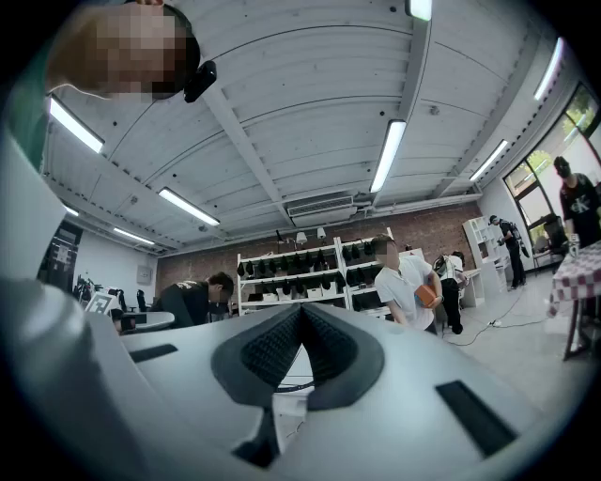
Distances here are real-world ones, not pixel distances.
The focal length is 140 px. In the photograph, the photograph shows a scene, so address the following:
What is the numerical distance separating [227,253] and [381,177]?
4191 mm

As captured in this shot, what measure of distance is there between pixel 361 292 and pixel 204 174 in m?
3.21

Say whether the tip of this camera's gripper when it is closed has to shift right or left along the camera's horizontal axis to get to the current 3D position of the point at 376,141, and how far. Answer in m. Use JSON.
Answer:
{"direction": "right", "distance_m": 1.014}

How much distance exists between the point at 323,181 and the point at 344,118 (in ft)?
3.83

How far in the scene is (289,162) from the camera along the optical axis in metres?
1.94

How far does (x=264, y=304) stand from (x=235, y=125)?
2.97 meters

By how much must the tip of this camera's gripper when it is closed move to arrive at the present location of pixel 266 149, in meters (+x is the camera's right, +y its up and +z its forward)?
(-0.479, 1.185, 1.558)

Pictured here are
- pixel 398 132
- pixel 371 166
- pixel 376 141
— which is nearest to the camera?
pixel 398 132

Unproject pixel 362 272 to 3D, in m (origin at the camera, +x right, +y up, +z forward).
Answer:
(1.008, -0.627, 2.316)

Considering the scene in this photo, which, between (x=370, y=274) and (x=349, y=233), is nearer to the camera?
(x=370, y=274)

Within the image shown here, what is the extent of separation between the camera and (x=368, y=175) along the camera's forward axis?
2341 millimetres

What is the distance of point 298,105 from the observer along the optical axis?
1.15 m

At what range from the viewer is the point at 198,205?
255.6 centimetres

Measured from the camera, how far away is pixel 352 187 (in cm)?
248.6

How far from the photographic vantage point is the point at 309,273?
257.9 cm

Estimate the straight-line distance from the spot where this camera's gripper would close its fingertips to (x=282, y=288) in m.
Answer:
2.81

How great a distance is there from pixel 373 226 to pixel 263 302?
114.55 inches

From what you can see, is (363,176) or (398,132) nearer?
(398,132)

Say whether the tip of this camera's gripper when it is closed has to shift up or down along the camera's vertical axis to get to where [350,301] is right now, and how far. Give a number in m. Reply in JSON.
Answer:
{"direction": "down", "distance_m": 1.044}

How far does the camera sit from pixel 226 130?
1.22 m

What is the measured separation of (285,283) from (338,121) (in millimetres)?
2678

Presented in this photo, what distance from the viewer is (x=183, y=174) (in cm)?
175.7

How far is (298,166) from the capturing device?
6.648 feet

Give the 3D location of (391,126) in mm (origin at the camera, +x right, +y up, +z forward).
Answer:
(853, 1074, 1051)

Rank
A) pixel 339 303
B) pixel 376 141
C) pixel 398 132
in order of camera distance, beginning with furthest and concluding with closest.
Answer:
pixel 339 303
pixel 376 141
pixel 398 132

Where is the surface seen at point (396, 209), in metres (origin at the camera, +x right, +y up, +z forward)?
(2.021, 0.597, 2.746)
